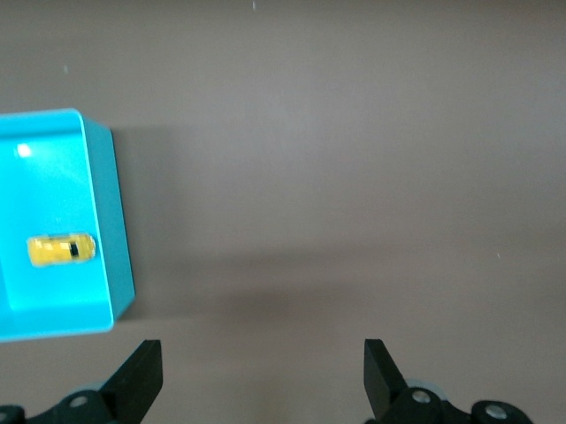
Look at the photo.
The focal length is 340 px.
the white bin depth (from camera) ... not found
bin pixel ... x=111, y=222
the point at x=501, y=373 distance to camera ... 25.5 in
the point at x=167, y=395 camera distance ... 25.2 in
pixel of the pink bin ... no pink bin visible
car in frame ... 1
